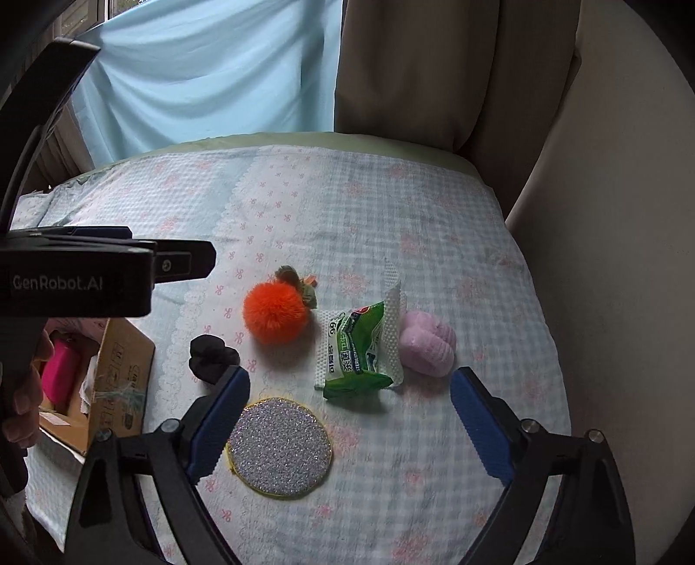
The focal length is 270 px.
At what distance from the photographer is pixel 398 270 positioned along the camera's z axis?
0.37 m

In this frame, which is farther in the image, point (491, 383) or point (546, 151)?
point (546, 151)

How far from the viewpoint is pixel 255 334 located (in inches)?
10.99

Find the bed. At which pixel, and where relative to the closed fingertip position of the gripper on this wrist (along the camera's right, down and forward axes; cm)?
(434, 226), offset (14.4, -15.6, 29.4)

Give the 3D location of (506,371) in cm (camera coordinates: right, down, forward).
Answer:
(20.2, 9.5, 29.0)

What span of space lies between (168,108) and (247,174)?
69.4 centimetres

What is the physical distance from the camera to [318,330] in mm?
316

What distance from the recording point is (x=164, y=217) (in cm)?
41.2

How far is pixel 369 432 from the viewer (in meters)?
0.26

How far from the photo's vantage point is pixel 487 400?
0.08 m

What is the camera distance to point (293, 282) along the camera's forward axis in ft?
0.98

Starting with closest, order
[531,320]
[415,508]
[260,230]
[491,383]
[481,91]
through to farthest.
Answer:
[415,508] < [491,383] < [531,320] < [260,230] < [481,91]

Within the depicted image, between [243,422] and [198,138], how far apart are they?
3.425ft

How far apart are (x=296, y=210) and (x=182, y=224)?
21.6cm

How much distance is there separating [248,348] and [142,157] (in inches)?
28.94

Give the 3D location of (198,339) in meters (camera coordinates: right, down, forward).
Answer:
(-0.166, 0.046, 0.259)

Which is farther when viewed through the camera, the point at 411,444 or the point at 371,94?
the point at 371,94

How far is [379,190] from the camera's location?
0.47 metres
